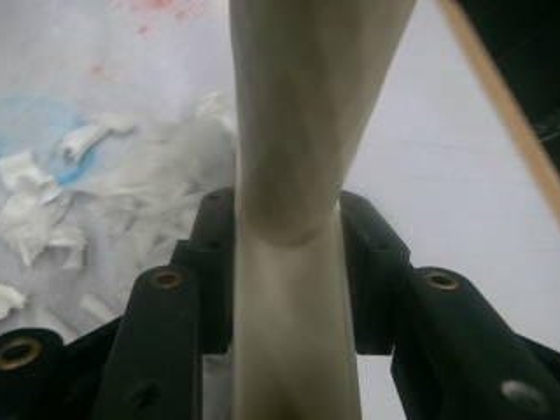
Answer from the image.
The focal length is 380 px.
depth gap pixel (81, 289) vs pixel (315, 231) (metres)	0.048
